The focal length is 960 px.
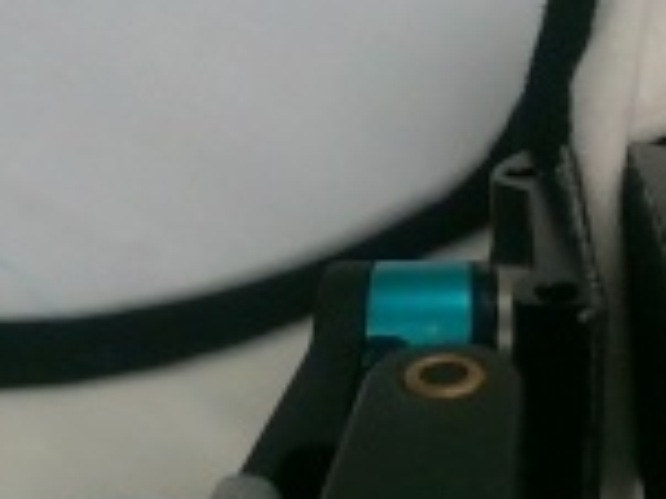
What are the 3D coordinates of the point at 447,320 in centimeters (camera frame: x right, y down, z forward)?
(1.0, 0.6, 8.5)

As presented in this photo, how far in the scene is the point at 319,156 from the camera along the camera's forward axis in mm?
133

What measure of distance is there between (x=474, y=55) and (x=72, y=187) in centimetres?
5.8

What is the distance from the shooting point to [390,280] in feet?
0.29

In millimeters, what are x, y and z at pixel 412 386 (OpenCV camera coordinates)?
(6, 10, 70)

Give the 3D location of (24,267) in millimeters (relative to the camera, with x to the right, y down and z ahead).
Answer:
(-39, 2, 134)

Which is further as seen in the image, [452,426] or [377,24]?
[377,24]

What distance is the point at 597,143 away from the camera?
10.5cm

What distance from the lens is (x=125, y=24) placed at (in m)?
0.15

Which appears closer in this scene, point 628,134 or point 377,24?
point 628,134

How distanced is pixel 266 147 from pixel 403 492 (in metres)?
0.08

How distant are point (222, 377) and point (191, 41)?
52 mm

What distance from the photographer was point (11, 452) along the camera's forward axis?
0.12 metres

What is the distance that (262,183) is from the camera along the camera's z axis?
0.435 feet

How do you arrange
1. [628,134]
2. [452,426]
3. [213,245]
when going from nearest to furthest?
1. [452,426]
2. [628,134]
3. [213,245]

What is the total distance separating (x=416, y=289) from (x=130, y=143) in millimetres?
65

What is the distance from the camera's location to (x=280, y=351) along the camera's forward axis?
0.12 metres

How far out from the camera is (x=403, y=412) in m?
0.07

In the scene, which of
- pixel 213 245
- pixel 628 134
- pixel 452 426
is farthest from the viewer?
pixel 213 245

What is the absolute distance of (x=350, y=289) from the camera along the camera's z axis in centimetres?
8.9

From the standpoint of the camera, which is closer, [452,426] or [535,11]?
[452,426]

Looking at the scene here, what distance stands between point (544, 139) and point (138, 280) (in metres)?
0.06
